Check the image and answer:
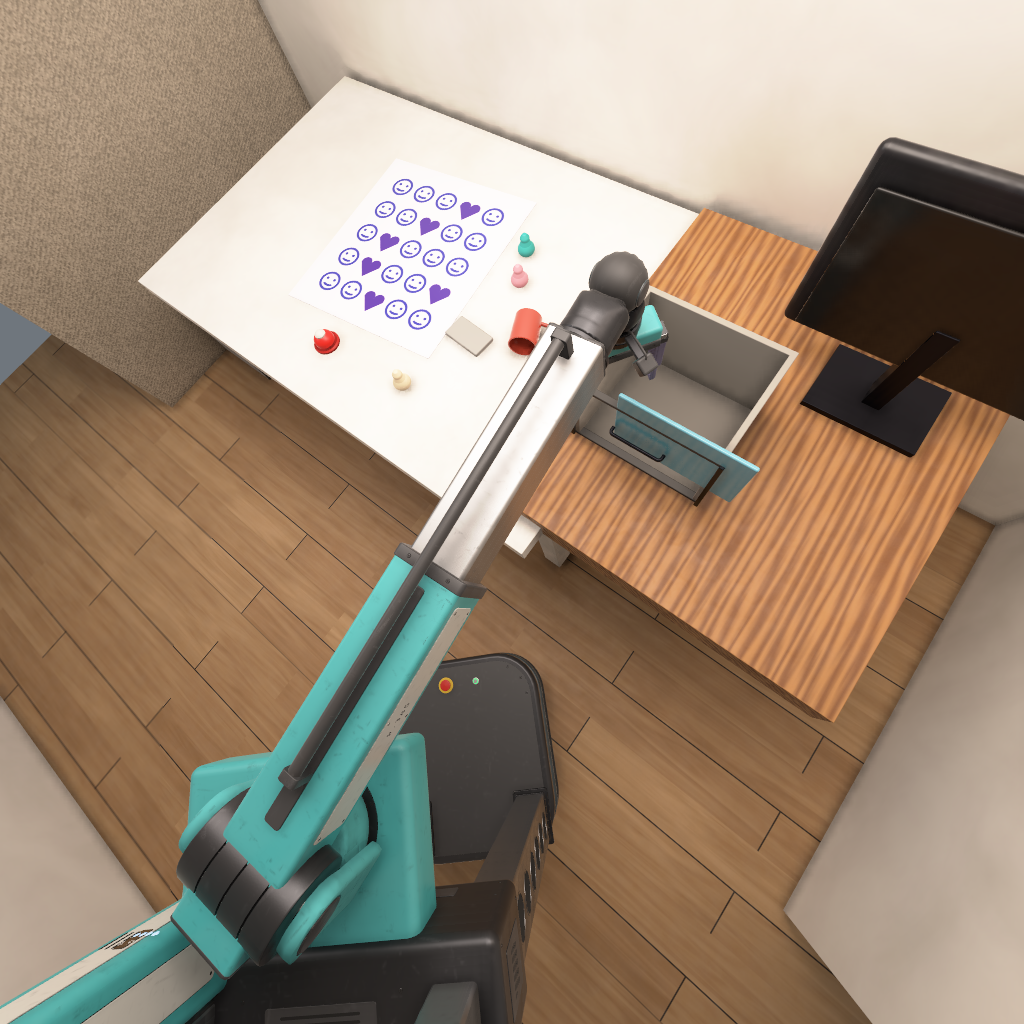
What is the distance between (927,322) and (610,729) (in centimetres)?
141.6

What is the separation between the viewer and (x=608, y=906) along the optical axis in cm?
148.9

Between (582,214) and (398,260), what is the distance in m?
0.581

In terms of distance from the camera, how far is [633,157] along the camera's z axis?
4.452ft

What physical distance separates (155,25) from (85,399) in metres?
1.718

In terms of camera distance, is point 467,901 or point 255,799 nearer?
point 255,799

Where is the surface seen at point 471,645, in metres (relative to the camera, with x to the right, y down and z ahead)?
(-0.155, 0.511, 1.794)

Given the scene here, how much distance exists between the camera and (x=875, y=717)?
1532 mm

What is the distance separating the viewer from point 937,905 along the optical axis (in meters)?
1.007

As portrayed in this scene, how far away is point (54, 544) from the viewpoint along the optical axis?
7.292ft

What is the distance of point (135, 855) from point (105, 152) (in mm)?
2566

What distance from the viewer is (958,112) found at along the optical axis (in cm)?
88.1

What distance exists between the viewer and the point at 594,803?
1578 mm

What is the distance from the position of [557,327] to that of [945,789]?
1.500 metres

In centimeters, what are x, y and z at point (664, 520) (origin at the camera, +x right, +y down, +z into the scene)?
(34.5, 1.9, 106.2)

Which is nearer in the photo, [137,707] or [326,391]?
[326,391]

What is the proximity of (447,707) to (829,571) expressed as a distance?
1116mm

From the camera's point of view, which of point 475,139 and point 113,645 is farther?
point 113,645

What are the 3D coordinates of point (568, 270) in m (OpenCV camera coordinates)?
(0.164, -0.701, 1.361)

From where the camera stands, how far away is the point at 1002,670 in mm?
1235

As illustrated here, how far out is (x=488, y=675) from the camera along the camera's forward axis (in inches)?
58.72

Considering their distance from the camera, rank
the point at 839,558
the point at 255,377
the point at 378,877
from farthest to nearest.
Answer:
the point at 255,377
the point at 839,558
the point at 378,877

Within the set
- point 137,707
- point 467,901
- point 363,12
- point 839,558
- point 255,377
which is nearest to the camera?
point 467,901
